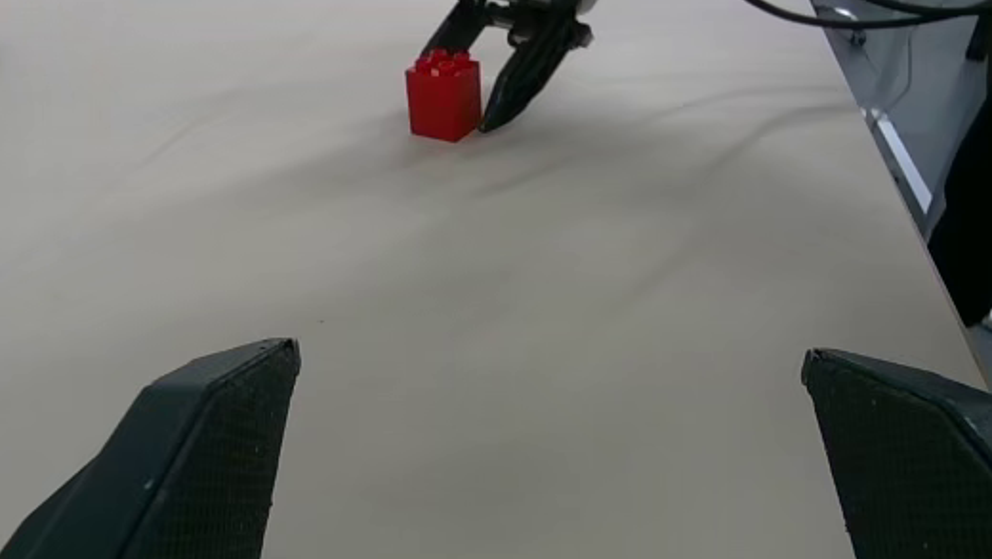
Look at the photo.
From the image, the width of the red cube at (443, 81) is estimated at 40 mm.
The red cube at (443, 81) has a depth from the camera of 413 mm.
